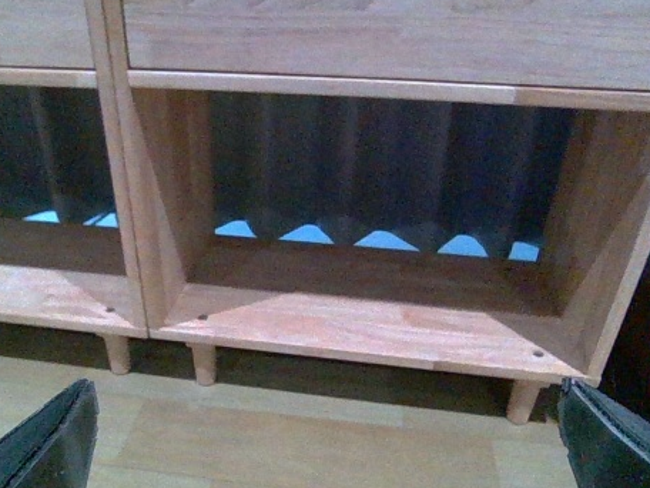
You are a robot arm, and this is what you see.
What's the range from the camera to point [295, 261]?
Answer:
I'd estimate 37.6 in.
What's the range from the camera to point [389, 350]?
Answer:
I'd estimate 31.2 in.
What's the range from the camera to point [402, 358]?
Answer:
I'd estimate 30.7 in.
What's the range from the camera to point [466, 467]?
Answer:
I'd estimate 28.9 in.
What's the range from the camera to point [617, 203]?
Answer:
I'd estimate 26.9 in.
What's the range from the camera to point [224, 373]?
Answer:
I'd estimate 33.0 in.
